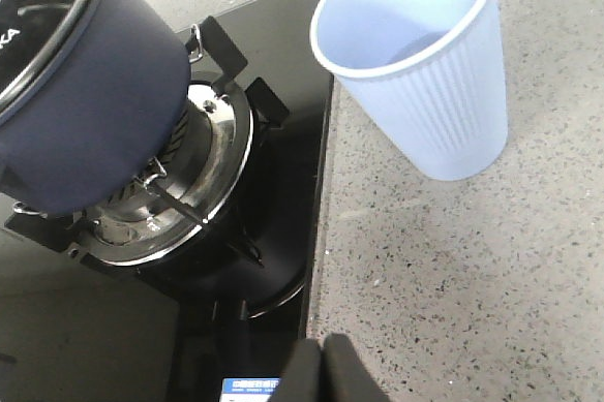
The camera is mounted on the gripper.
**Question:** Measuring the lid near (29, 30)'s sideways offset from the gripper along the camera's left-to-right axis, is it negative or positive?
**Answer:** negative

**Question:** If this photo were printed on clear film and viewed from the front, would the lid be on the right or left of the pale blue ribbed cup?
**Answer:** left

